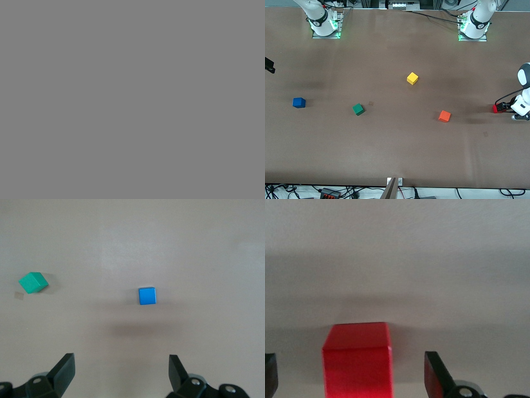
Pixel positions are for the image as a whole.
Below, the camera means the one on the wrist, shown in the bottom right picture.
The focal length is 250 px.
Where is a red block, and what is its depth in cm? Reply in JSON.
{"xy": [357, 375], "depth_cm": 17.7}
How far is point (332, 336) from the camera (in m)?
0.199
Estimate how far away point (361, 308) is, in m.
0.222
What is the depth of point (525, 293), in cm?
21.8
